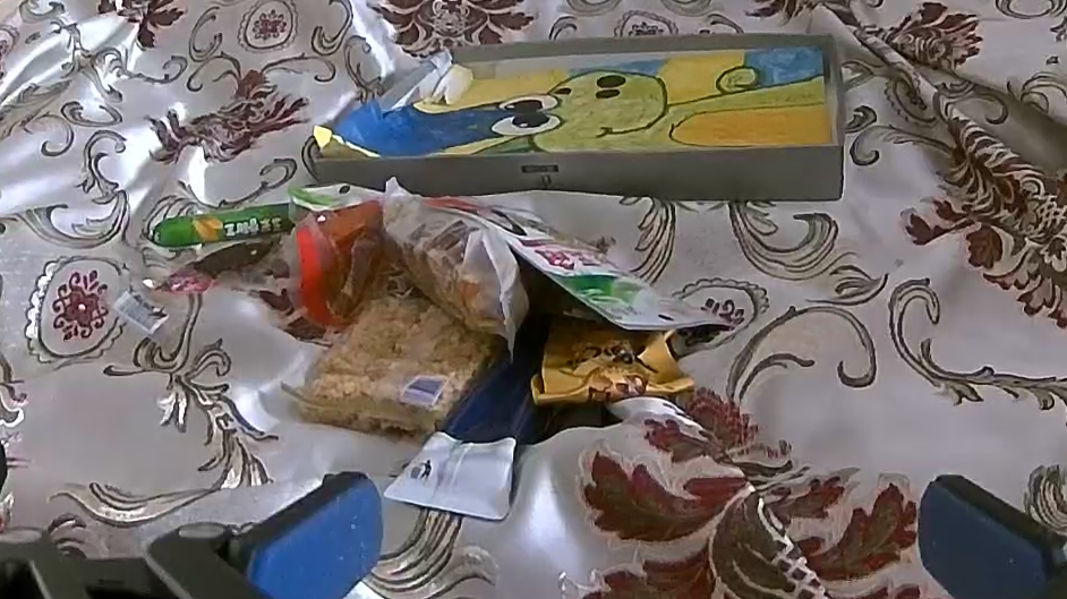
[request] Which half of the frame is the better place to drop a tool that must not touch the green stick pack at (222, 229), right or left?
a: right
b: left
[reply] a
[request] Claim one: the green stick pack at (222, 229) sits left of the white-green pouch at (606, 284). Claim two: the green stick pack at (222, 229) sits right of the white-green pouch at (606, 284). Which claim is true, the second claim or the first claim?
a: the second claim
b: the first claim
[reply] b
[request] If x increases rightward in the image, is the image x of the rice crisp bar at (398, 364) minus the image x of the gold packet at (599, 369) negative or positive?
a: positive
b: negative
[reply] b
